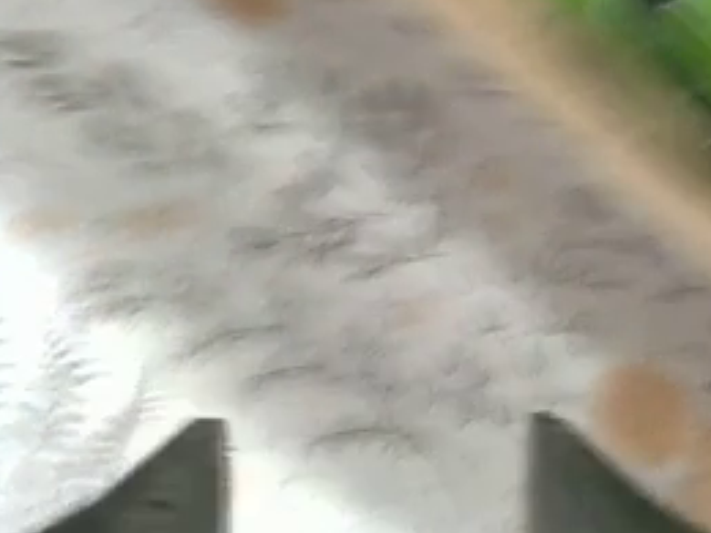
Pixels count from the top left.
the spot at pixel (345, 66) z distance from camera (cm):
42
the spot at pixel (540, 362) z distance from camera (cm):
40
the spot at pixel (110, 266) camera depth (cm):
37
